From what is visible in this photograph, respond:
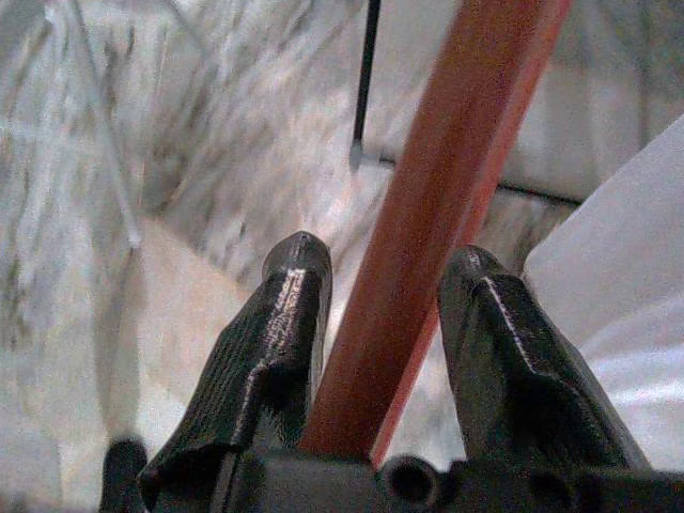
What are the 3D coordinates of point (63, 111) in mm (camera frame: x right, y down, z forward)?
(-538, -270, 832)

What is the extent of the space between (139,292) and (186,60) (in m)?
0.467

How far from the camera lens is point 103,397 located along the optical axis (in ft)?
2.268

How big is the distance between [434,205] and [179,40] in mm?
949

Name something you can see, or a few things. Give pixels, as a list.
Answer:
- red hanger (449, 192)

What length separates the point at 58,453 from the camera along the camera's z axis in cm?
67.1

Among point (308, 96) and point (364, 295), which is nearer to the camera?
point (364, 295)

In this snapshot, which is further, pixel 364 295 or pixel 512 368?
pixel 364 295

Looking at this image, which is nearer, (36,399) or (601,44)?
(36,399)

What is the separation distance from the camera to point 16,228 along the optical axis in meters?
0.772

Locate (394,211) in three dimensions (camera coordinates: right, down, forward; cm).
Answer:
(1.2, -0.9, 10.0)

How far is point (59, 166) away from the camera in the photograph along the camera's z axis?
803mm

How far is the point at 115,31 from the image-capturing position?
879 millimetres

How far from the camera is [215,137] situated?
813 mm

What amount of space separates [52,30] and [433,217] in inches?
42.85

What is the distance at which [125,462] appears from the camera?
66.2cm

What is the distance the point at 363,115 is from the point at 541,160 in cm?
36.1

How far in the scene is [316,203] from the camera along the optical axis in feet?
2.532
